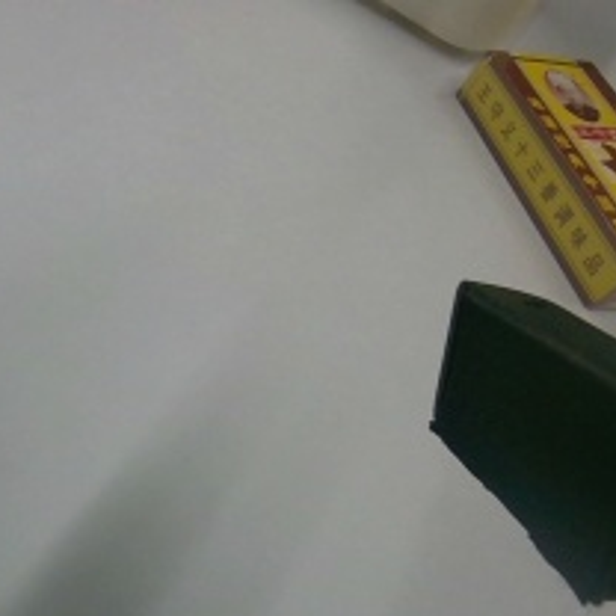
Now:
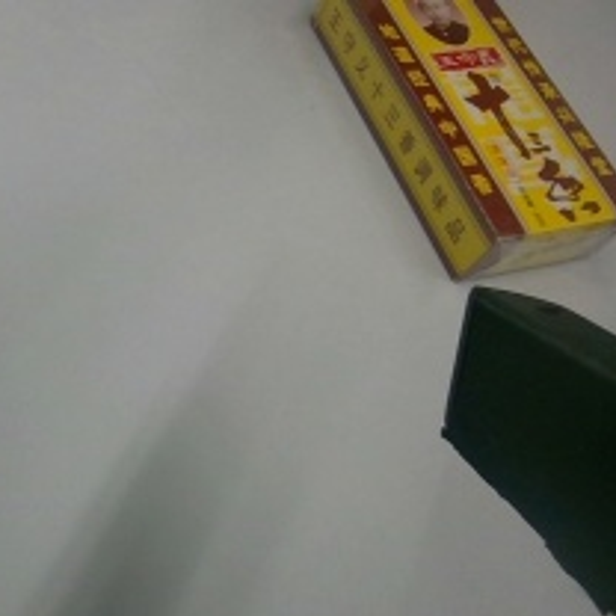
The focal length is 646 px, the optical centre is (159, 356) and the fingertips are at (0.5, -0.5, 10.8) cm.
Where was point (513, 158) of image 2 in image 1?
out of view
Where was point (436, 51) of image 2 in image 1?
[575, 124]
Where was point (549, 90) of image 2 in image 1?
out of view
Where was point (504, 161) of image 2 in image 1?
out of view
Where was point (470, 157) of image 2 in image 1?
[610, 205]
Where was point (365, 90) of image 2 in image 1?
[509, 149]
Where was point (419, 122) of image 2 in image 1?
[563, 175]
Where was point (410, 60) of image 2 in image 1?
[554, 127]
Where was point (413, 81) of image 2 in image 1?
[558, 142]
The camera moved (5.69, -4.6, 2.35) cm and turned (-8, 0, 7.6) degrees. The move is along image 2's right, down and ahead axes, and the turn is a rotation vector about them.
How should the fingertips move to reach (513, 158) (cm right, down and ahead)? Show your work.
Match in image 1: out of view, so can't triangulate
Depth ≈ 19.8 cm
Right of the camera ≈ 11.0 cm
Down from the camera ≈ -6.1 cm
Offset = (right, down, depth) - fingertips = (11.0, -6.1, 19.8) - (0.5, -0.5, 10.8) = (10.5, -5.6, 9.0) cm
Between the fingers? no
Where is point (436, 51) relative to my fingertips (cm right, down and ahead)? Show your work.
Match in image 1: (575, 124)
Lens distortion: small
With the camera's turn undone = (575, 124) rotated by (8, 0, -7.6) degrees = (561, -42)
Disparity in x = 561 - 436 = 125 px
Pixels from centre = 561 - 159 = 402 px
Depth = (focal length * move right - pixels from centre * move ahead) / disparity = (646 * 5.69 - 402 * 2.35) / 125 = (3675.74 - 944.7) / 125 = 2731.04 / 125 = 21.8 cm
Right of the camera = (x - centre x) * depth / focal length = (436 - 159) * 21.8 / 646 = 9.3 cm
Down from the camera = (y - centre y) * depth / focal length = (51 - 356) * 21.8 / 646 = -10.3 cm
Offset = (right, down, depth) - fingertips = (9.3, -10.3, 21.8) - (0.5, -0.5, 10.8) = (8.8, -9.8, 11.0) cm
Between the fingers? no
